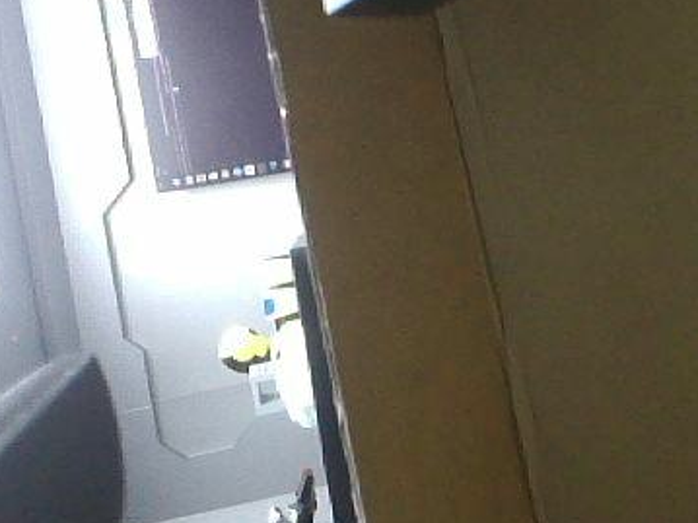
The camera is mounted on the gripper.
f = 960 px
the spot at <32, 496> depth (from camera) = 0.11 meters
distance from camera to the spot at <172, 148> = 4.54 meters
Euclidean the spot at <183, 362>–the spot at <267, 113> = 1.22 meters
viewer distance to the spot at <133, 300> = 4.62 meters
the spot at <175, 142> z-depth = 4.54 meters
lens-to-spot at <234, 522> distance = 4.70 meters
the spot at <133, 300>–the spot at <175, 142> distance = 0.75 meters
